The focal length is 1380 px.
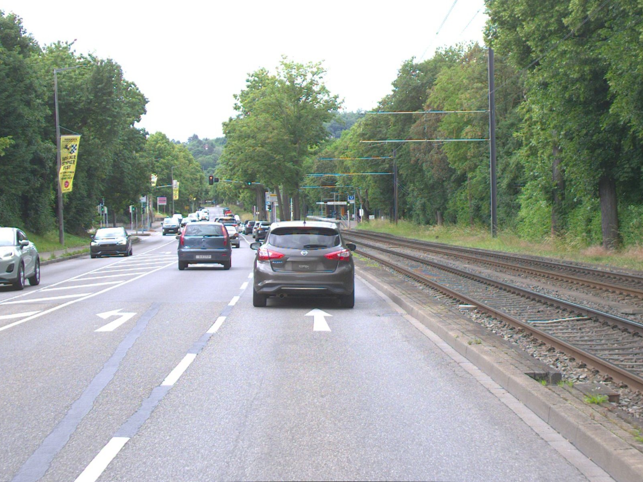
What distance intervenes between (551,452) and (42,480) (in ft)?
10.8

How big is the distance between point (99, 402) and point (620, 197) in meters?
39.6

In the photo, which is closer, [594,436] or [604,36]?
[594,436]

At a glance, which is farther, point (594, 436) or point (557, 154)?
point (557, 154)

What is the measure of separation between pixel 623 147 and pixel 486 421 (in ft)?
126

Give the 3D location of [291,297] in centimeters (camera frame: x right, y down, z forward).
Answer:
(-50, 94, 2305)

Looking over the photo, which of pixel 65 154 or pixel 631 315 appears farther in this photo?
pixel 65 154

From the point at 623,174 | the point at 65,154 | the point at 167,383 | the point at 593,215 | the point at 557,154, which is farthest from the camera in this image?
the point at 65,154

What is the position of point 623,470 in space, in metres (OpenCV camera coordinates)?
(1.76, 1.34, 8.05)

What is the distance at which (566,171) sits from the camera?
57.2 m

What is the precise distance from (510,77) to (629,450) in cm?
7248

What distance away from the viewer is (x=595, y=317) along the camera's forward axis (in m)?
22.2

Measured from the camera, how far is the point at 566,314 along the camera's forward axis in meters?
23.9

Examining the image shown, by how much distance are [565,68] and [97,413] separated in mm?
40622

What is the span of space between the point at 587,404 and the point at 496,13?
47794 millimetres

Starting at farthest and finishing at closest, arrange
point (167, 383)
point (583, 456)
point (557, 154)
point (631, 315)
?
point (557, 154), point (631, 315), point (167, 383), point (583, 456)

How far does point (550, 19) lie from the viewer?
49.2 meters

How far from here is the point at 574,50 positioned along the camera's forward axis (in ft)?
155

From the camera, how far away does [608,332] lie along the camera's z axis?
20159mm

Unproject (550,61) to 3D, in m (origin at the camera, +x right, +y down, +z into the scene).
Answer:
(9.64, -7.52, 57.91)

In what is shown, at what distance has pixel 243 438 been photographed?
9.68 m

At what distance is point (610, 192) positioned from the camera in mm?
48947

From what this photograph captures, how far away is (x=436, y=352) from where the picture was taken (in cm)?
1606
